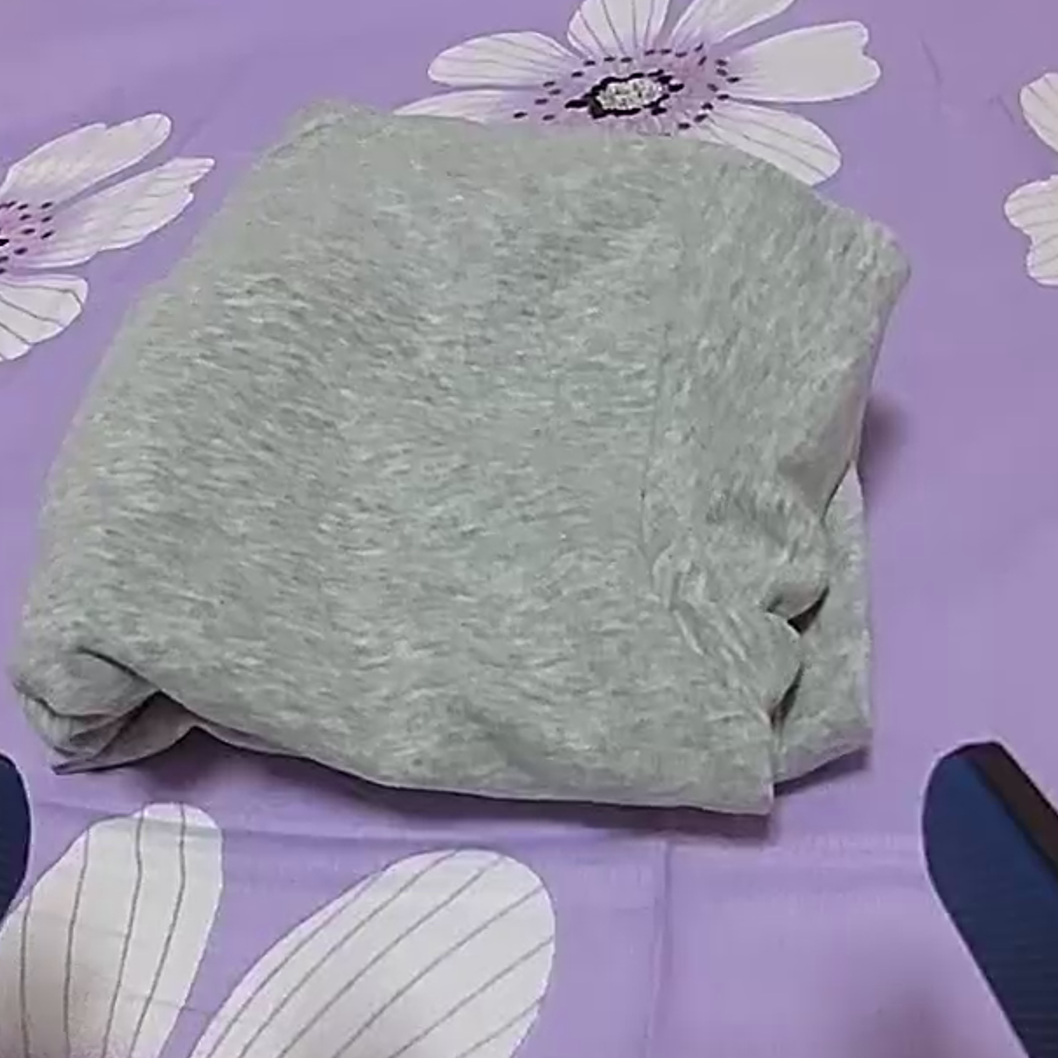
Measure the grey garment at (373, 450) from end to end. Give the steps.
Actual size ≈ 19.3 cm
Edges: (70, 426), (860, 489)
Apparent size = √((860 − 70)² + (489 − 426)²) = 793 px
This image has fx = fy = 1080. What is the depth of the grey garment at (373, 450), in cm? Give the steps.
Distance = focal length × actual size / apparent size = 1080 × 19.3 / 793 = 26.3 cm
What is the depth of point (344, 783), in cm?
24.4
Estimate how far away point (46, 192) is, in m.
0.512
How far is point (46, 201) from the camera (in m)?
0.501
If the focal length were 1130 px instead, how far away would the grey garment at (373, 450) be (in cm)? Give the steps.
Distance = focal length × actual size / apparent size = 1130 × 19.3 / 793 = 27.5 cm
